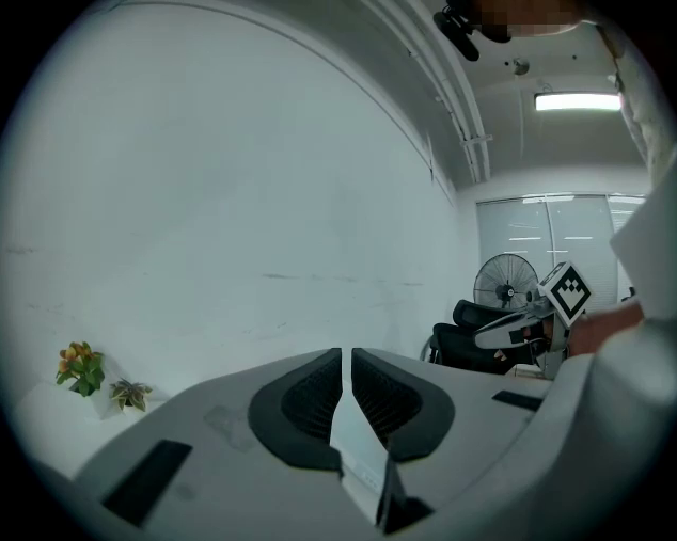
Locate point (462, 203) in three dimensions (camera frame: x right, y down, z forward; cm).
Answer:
(190.8, -103.8, 199.3)

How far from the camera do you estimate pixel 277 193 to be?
0.394 metres

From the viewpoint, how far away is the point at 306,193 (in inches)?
17.79

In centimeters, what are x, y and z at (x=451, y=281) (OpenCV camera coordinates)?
(126.7, 12.2, 158.8)

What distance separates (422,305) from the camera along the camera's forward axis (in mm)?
1024

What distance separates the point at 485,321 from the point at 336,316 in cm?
60.5

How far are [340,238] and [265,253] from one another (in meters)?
0.255

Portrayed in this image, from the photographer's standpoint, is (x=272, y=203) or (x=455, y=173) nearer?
(x=272, y=203)

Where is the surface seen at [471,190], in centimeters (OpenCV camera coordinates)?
(205.5, -124.7, 190.6)

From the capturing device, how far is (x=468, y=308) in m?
0.564

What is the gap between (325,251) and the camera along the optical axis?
0.502 m

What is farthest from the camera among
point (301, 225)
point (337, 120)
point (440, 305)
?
point (440, 305)

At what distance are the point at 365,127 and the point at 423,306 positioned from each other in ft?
3.747

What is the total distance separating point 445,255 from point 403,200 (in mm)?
951

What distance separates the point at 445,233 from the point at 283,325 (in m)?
1.703

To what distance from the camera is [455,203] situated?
6.332 feet

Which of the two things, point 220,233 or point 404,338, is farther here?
point 404,338

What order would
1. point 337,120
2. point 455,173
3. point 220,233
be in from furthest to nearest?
1. point 455,173
2. point 337,120
3. point 220,233

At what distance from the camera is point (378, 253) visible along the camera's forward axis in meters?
0.683

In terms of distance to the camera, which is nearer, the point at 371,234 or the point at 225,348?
the point at 225,348

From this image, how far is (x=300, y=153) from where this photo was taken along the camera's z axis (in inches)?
16.79

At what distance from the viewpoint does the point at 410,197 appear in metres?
0.902

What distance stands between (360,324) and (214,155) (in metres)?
0.707
